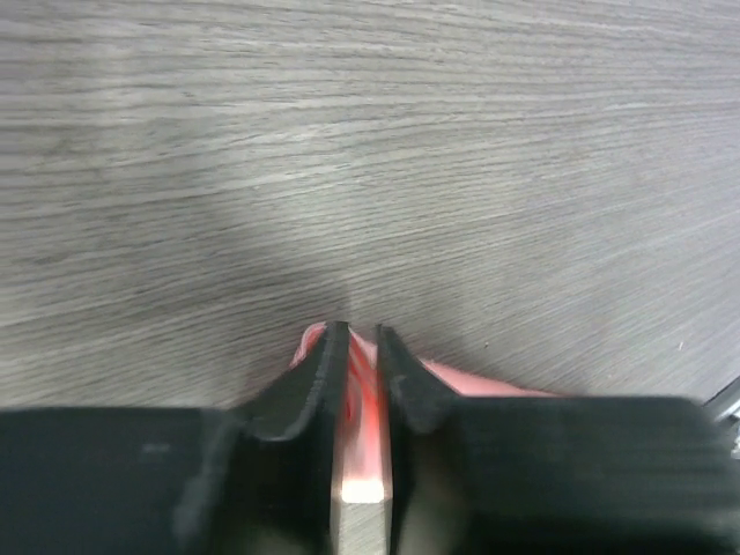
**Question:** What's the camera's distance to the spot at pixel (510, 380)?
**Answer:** 24.1 centimeters

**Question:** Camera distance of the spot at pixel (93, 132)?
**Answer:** 10.9 centimeters

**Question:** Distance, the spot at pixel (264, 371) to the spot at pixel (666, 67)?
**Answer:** 26.1 centimeters

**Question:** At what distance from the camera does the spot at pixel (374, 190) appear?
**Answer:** 15.9 centimeters

